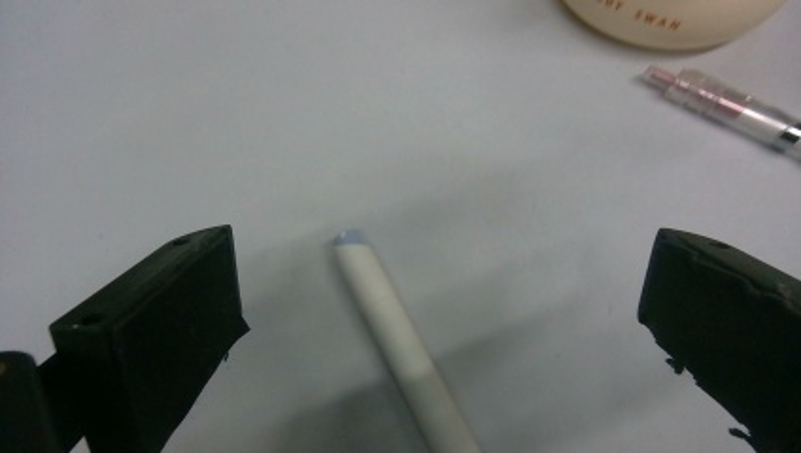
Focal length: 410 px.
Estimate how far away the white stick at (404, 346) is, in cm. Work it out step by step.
Physical span ≈ 1.4 cm
Edge pixels: (382, 358), (421, 338)
Apparent span = √((421 − 382)² + (358 − 338)²) = 44 px
Depth = focal length × physical span ÷ apparent span = 410 × 1.4 ÷ 44 = 13.0 cm
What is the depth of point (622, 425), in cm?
12.6
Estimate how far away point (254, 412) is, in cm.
13.2
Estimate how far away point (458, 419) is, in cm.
12.8
